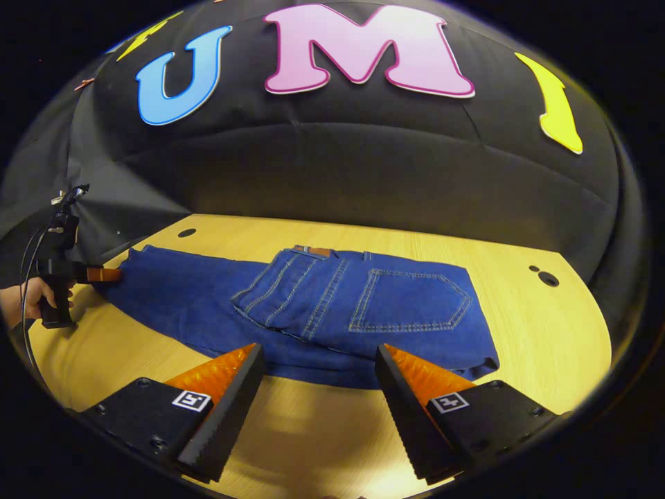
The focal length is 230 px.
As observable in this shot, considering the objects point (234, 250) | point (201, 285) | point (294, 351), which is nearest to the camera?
point (294, 351)

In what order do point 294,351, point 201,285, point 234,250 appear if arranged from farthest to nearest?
point 234,250, point 201,285, point 294,351

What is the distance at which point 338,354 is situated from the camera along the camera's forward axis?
0.668 ft

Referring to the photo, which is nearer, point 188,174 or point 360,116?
point 360,116

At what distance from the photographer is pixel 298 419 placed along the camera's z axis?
140mm

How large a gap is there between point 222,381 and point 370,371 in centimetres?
15.0

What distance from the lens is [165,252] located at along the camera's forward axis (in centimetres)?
39.9

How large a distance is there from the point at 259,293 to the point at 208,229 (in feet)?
1.17

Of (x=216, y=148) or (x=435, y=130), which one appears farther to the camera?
(x=216, y=148)

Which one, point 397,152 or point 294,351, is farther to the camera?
point 397,152

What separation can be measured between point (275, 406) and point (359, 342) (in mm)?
112

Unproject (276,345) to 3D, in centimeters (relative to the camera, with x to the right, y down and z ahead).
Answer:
(-5.9, 11.7, 21.3)

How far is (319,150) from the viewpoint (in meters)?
0.38

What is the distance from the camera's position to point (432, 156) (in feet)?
1.10

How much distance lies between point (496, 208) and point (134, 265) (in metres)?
0.80

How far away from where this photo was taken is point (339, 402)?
158 mm

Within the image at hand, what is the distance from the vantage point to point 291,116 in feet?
1.12

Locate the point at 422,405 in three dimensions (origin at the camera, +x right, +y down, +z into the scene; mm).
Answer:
(41, 77, 68)

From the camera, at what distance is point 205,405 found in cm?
5.5

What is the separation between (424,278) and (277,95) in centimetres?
43.3

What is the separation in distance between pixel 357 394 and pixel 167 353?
23.2cm

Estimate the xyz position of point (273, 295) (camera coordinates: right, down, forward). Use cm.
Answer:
(-7.2, 6.5, 26.3)

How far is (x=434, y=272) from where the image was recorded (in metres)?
0.30
